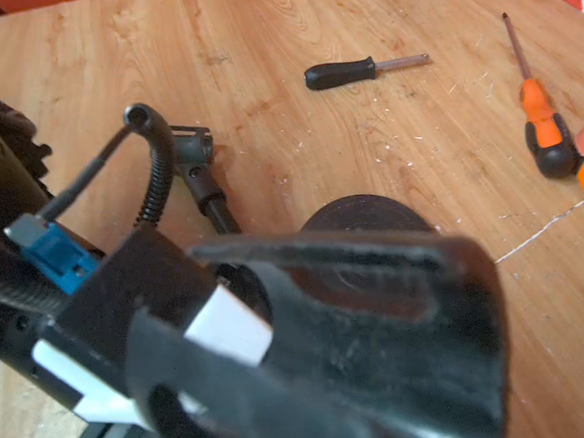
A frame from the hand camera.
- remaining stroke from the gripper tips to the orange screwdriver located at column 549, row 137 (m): 0.243
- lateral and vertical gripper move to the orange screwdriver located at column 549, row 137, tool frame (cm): 17.4 to the right / 3.0 down
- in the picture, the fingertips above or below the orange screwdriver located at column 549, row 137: below
